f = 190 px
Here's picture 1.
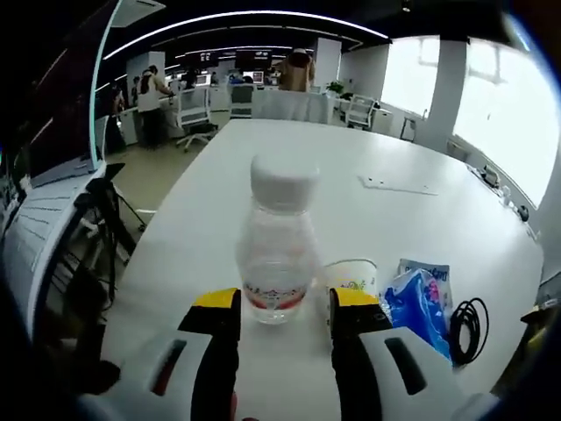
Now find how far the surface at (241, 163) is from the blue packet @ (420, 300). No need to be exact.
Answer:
46 centimeters
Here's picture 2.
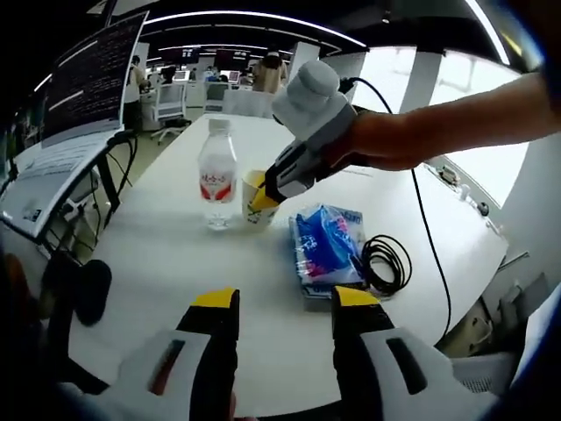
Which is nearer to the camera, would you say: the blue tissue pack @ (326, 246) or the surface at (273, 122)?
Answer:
the blue tissue pack @ (326, 246)
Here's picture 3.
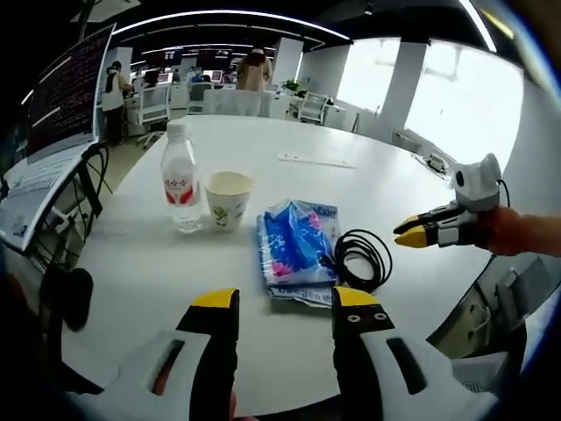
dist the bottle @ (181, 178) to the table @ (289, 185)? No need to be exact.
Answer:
28 centimeters
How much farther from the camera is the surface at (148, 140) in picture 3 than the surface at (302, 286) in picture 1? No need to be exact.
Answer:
196 centimeters
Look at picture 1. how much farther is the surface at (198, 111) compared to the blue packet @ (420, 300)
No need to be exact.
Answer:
205 centimeters
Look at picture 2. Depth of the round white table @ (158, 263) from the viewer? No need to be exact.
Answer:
21 centimeters
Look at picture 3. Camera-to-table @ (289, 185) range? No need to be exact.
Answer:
45 centimeters
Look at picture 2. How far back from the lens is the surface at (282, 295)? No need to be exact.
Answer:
23 centimeters
